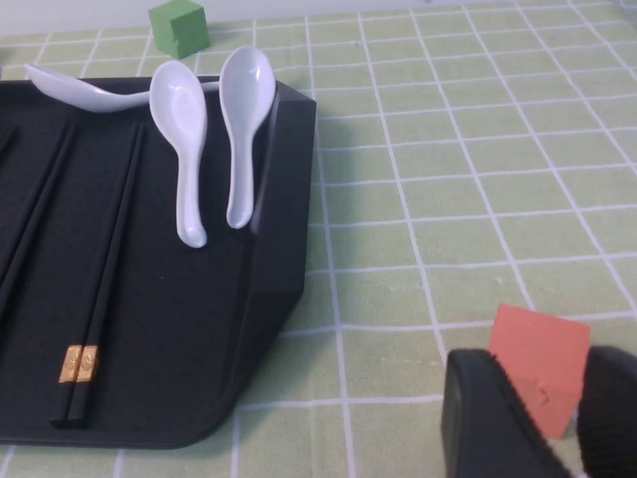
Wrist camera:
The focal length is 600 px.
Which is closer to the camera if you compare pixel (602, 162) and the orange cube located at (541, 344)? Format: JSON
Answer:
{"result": "orange cube located at (541, 344)"}
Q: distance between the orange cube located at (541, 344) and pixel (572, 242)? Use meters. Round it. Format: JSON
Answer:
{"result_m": 0.12}
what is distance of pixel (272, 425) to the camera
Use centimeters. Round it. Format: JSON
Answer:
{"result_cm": 28}
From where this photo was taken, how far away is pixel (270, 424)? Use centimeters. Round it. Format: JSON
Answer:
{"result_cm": 28}
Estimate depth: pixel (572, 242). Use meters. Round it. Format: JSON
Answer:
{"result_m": 0.36}
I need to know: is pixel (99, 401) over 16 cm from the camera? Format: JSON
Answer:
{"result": true}
